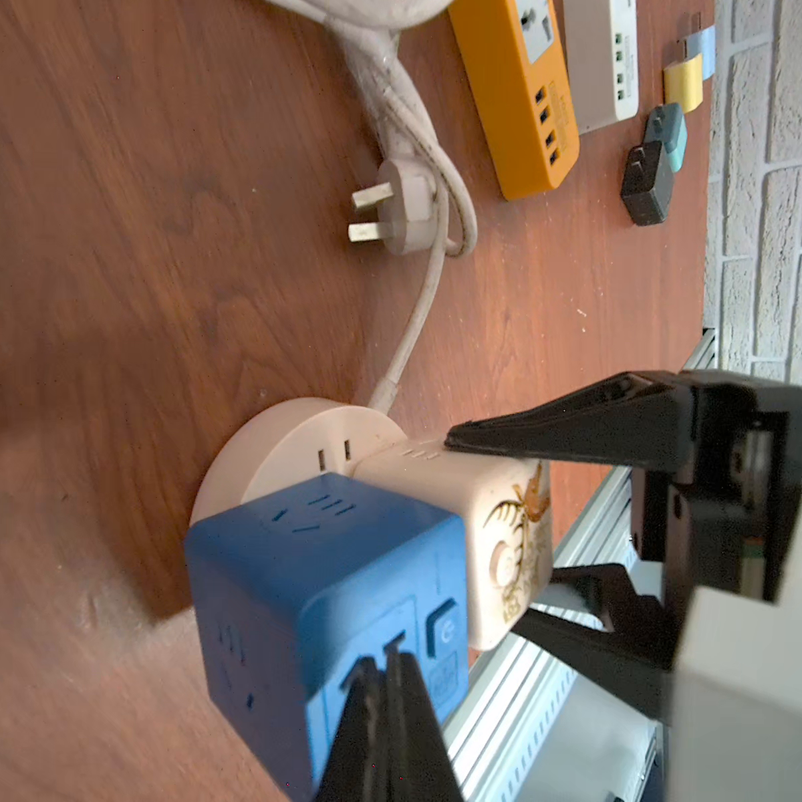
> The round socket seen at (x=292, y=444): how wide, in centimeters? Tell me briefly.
The round socket seen at (x=292, y=444): about 3.0cm.
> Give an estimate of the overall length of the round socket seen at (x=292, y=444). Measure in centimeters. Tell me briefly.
7.1cm, roughly.
